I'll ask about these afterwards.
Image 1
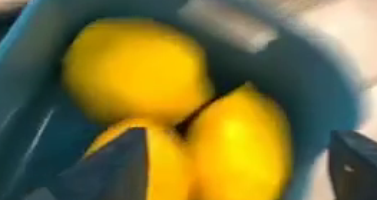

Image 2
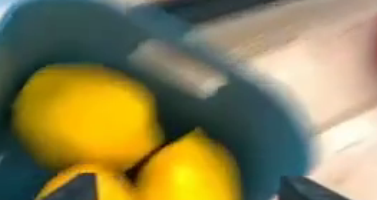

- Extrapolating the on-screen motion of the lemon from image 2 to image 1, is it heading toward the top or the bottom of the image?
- the top
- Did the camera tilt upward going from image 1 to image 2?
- yes
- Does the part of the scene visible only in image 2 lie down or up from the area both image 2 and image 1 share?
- up
